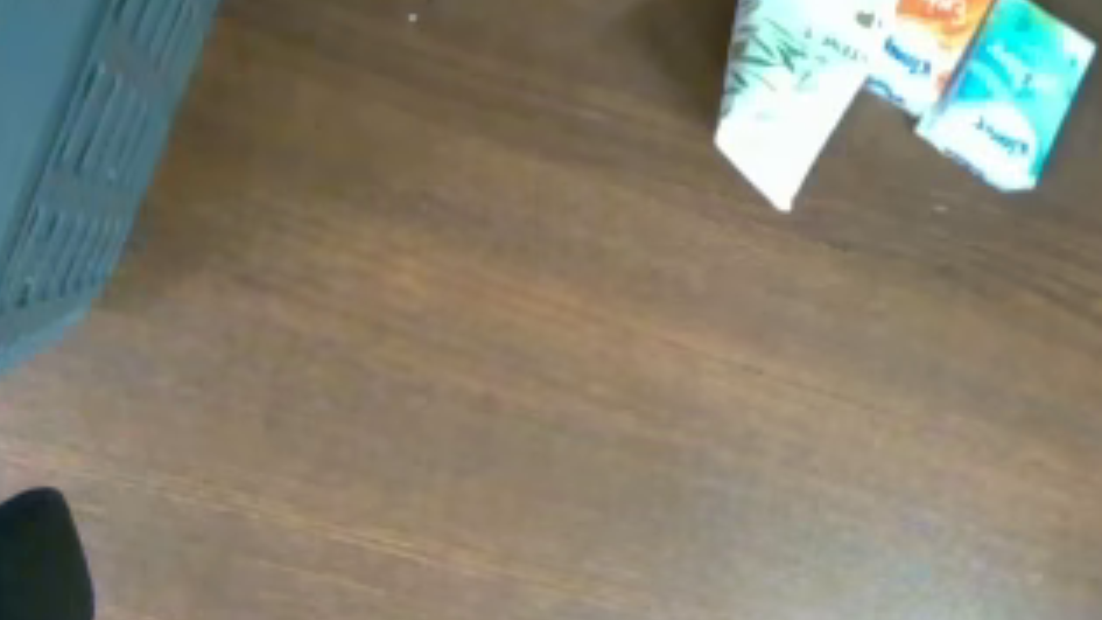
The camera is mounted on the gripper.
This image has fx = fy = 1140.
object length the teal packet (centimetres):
7.7
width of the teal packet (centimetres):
5.2
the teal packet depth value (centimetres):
48.8
